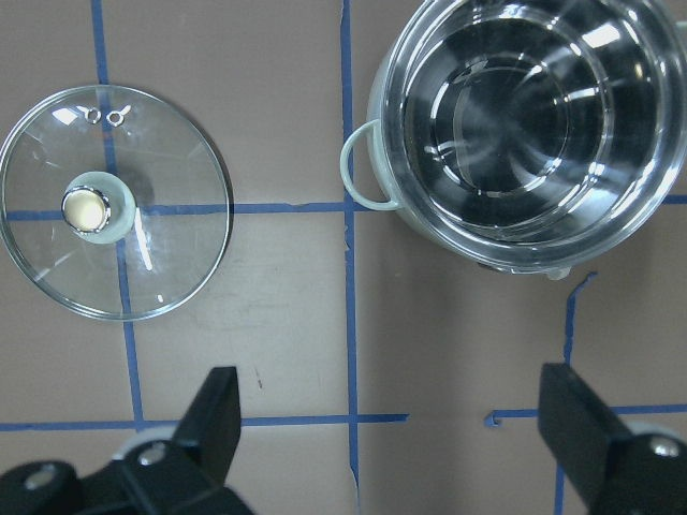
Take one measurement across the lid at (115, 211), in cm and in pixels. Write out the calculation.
Actual span ≈ 23.8 cm
Edge pixels: (115, 86), (115, 319)
Apparent span = 319 − 86 = 233 px
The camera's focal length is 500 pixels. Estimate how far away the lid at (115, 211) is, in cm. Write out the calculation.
Distance from the camera = focal length × actual span ÷ apparent span = 500 × 23.8 ÷ 233 = 51.1 cm
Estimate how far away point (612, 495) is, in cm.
8.0
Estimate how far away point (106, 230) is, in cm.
46.5
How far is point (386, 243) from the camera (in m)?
0.53
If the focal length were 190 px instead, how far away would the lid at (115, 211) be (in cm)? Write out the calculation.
Distance from the camera = focal length × actual span ÷ apparent span = 190 × 23.8 ÷ 233 = 19.4 cm
